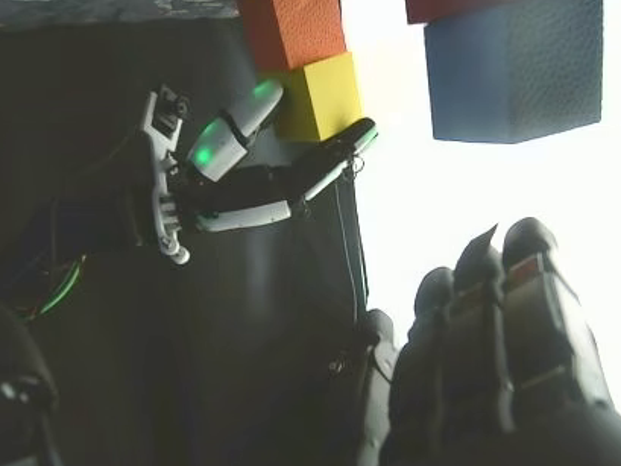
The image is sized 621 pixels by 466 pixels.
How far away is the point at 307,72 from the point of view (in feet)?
1.228

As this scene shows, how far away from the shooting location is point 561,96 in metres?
0.203

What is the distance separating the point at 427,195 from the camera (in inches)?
19.25

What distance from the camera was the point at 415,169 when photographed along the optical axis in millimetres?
490

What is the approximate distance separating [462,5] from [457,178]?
0.879 ft

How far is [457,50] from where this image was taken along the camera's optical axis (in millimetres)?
222

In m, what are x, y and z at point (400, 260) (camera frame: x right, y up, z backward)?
(0.100, -0.031, -0.534)

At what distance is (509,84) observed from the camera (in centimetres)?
19.8

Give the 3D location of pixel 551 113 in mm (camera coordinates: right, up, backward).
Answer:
(104, 52, -203)

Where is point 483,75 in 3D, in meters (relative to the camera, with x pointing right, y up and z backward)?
(0.076, 0.069, -0.209)

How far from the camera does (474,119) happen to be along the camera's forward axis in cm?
22.0

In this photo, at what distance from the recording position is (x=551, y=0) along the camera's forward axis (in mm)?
196

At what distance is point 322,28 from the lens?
379mm
